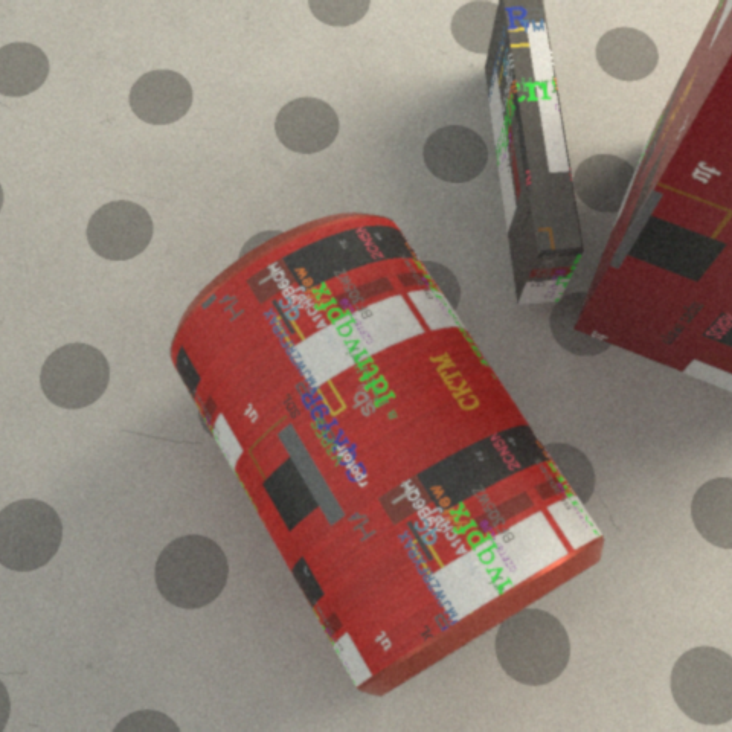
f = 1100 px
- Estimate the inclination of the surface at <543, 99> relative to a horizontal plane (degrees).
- 0°.
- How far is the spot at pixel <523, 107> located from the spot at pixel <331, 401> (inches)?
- 4.7 inches.
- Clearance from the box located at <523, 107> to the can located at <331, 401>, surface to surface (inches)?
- 1.2 inches.
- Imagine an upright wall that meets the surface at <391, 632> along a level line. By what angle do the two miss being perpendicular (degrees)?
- 41°.
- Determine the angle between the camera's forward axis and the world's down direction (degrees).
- 18°.
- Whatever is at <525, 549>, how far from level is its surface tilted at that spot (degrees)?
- 18°.
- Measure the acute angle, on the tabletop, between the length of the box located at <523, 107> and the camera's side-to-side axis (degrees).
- 85°.
